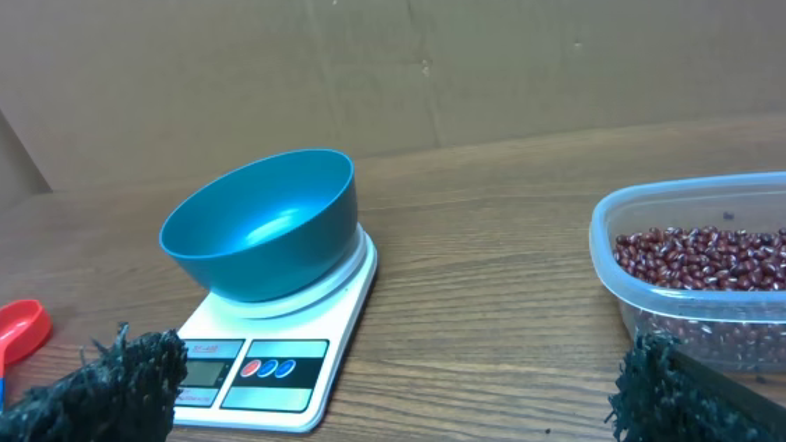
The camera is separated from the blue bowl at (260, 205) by 0.462m.
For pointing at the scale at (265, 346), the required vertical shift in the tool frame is down.
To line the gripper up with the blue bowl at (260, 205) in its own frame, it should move 0.151m left and 0.133m down.
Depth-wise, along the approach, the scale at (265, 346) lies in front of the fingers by 0.191m.
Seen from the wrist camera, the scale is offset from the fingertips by 0.108m left.
